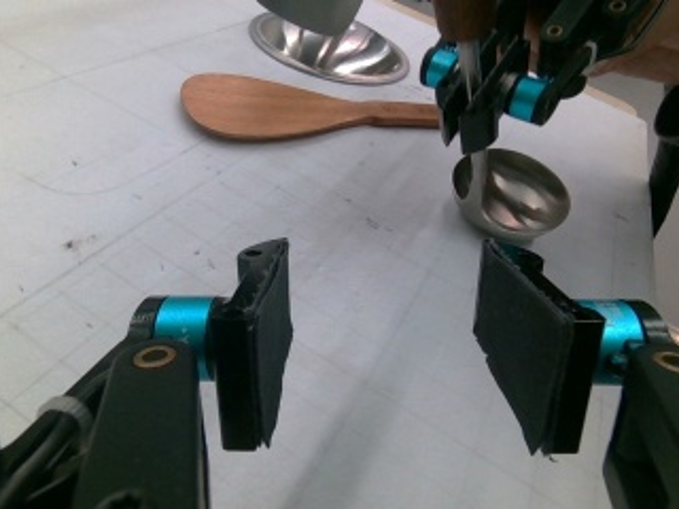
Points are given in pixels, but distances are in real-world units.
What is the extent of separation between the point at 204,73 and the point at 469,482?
30.5 centimetres

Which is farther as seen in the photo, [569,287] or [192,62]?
[192,62]

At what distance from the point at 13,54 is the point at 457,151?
302 millimetres

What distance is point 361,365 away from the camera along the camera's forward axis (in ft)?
0.623

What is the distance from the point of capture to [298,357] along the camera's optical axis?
7.32 inches

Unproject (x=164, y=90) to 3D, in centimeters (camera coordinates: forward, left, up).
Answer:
(30.2, 11.5, 10.8)

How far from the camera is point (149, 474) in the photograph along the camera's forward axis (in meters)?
0.047

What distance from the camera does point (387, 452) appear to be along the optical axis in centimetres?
16.7

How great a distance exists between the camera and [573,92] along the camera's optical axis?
0.173 metres

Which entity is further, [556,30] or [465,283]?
[465,283]

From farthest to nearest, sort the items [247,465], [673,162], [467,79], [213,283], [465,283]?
[673,162]
[465,283]
[213,283]
[467,79]
[247,465]

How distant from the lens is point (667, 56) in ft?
0.753

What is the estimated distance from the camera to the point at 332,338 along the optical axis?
0.643ft

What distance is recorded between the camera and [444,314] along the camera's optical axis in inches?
8.71

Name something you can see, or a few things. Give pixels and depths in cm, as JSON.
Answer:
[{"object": "paddle", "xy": [283, 104], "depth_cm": 31.1}, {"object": "steel bowl", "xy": [510, 191], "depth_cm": 27.7}]

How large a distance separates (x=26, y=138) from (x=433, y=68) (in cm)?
20.8

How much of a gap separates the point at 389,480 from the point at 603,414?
0.109m

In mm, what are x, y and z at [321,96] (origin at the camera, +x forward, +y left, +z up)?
(332, 13, 114)
